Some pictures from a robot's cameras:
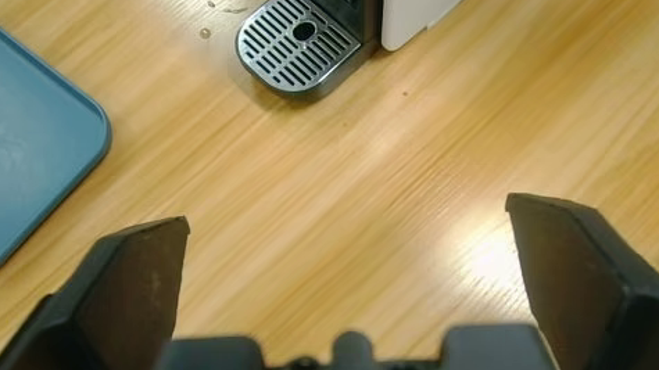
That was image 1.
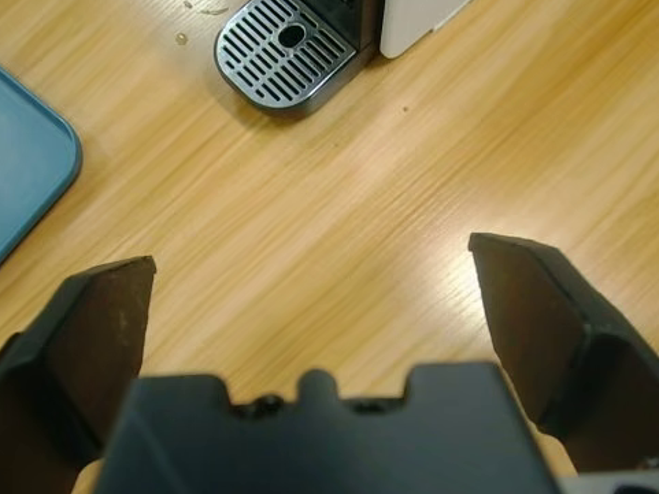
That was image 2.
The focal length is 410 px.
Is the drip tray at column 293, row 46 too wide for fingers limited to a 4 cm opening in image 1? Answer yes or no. Yes.
